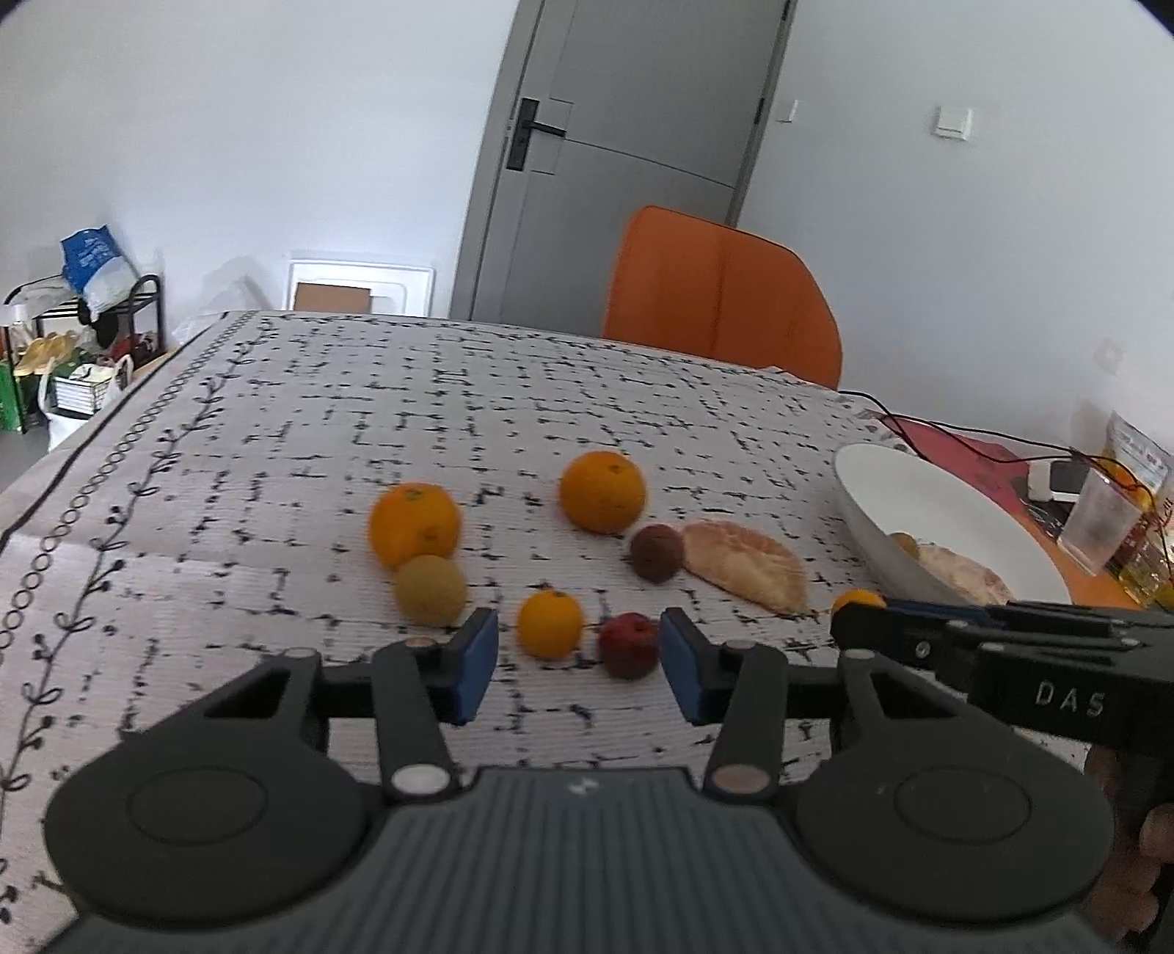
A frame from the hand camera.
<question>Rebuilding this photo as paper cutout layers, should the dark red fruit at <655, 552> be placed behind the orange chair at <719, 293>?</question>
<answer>no</answer>
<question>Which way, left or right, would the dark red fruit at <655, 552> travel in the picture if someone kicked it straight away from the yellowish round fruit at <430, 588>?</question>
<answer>right</answer>
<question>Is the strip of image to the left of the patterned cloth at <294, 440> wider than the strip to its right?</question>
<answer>no</answer>
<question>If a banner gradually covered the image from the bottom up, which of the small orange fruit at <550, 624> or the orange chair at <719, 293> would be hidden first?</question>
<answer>the small orange fruit</answer>
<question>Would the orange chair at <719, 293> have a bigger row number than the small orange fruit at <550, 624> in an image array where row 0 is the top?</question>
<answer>no</answer>
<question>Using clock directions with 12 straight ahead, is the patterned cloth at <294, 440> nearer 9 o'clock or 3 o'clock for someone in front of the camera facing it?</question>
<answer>3 o'clock</answer>
